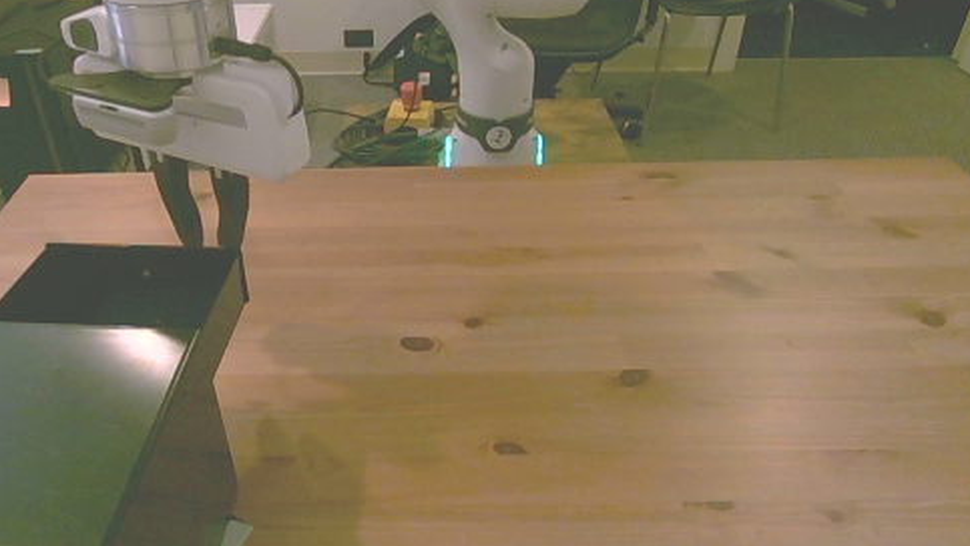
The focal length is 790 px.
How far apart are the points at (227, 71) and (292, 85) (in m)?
0.048
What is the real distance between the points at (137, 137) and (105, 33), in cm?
9.4
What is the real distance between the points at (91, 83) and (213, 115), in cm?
11.8
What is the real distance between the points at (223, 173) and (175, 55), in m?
0.098
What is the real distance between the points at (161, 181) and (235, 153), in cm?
10.1
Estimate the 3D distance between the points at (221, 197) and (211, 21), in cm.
13.6
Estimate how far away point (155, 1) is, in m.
0.504
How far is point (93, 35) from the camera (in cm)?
55.1
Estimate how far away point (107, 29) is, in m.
0.533
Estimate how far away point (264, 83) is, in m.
0.522
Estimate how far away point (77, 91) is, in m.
0.610
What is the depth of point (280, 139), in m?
0.533
